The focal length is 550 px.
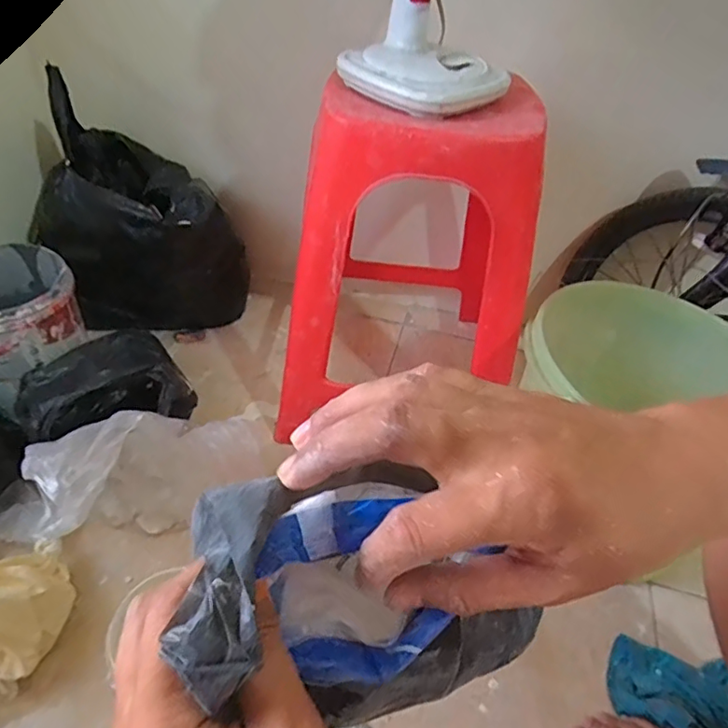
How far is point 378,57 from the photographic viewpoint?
23.18 inches

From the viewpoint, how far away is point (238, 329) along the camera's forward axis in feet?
3.284

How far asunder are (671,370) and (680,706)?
0.402 m

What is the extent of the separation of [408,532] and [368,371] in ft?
2.375

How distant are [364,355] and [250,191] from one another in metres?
0.391

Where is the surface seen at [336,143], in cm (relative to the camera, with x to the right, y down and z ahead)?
(-2.8, -22.2, 54.9)

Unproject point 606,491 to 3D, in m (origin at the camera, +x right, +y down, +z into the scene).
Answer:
(0.087, 0.046, 0.197)

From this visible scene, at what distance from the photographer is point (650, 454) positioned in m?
0.218

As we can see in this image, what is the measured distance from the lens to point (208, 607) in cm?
16.9

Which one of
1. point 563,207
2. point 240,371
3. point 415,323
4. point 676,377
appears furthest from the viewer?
point 563,207

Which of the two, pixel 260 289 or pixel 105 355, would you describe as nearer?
pixel 105 355

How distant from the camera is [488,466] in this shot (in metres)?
0.197

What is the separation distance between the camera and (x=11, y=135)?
0.957m

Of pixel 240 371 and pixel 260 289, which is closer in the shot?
pixel 240 371

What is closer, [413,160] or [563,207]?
[413,160]

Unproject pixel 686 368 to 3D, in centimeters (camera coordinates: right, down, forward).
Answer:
(43.3, 0.6, 73.3)

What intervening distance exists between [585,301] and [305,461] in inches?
25.24

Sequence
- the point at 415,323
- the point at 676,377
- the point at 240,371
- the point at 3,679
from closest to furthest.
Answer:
the point at 3,679, the point at 676,377, the point at 240,371, the point at 415,323

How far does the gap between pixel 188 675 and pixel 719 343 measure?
2.383 feet

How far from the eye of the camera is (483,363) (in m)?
0.663

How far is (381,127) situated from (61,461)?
16.36 inches

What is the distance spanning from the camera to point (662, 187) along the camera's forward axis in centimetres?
84.3

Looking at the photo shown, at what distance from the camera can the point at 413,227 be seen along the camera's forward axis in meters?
0.976
